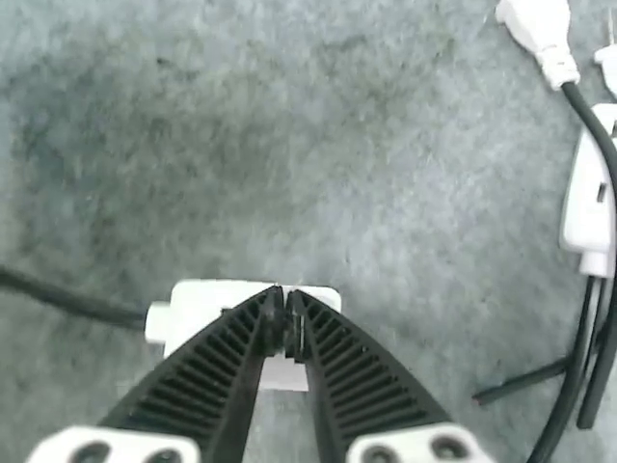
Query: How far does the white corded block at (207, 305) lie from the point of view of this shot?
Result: 13.3 centimeters.
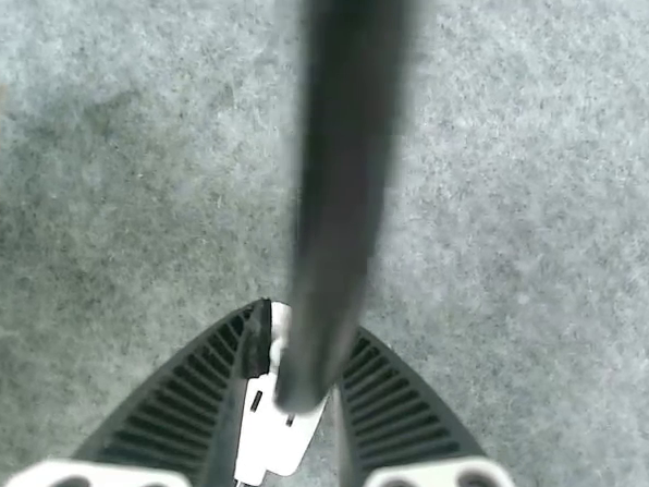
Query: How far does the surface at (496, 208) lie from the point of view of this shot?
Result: 20.1 centimeters.
